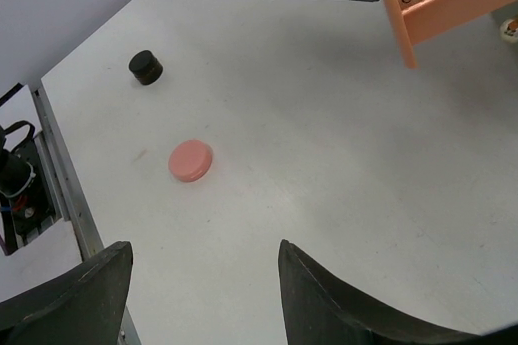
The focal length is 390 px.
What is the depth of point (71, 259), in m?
0.525
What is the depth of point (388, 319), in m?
0.078
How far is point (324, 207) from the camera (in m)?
0.398
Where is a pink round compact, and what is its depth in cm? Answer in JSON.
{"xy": [191, 159], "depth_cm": 49.1}
